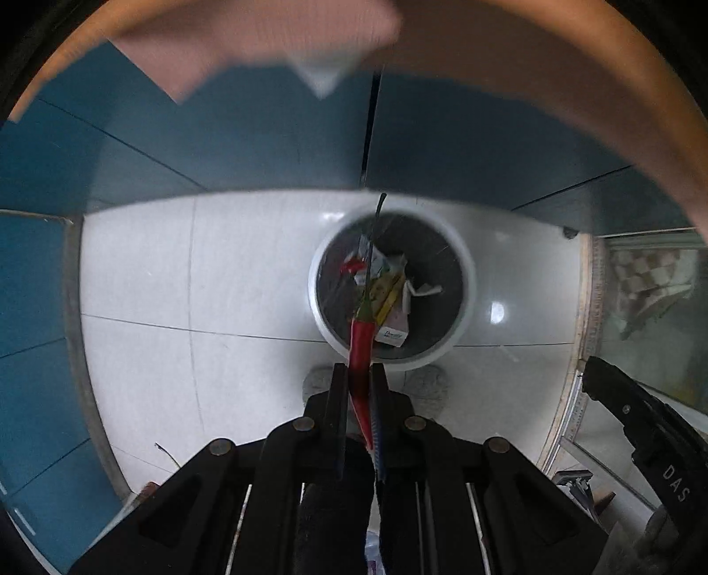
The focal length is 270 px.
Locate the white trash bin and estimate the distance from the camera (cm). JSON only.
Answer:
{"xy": [465, 318], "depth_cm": 38.3}

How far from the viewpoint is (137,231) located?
0.607 meters

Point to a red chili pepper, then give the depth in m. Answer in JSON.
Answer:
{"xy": [362, 349], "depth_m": 0.129}

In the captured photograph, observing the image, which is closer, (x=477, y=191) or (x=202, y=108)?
(x=202, y=108)

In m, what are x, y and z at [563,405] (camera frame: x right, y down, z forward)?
(0.727, 0.374, 0.704)

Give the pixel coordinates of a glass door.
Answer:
(641, 310)

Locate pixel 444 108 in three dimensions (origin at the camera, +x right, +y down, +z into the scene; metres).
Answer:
(0.084, -0.185, 0.205)

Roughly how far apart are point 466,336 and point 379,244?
1.131 ft

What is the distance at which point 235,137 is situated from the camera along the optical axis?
0.918ft

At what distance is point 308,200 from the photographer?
619 mm

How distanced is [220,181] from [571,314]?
40.03 inches

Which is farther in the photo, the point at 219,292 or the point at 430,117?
the point at 219,292

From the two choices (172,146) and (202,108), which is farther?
(172,146)

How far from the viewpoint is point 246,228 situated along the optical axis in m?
0.621

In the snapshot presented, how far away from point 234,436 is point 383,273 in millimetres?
629

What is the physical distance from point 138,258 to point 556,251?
125.8cm

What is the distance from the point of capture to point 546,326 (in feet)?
2.204

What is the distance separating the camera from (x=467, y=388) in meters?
0.678

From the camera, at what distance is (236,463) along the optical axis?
6.4 cm

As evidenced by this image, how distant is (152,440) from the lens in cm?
66.7
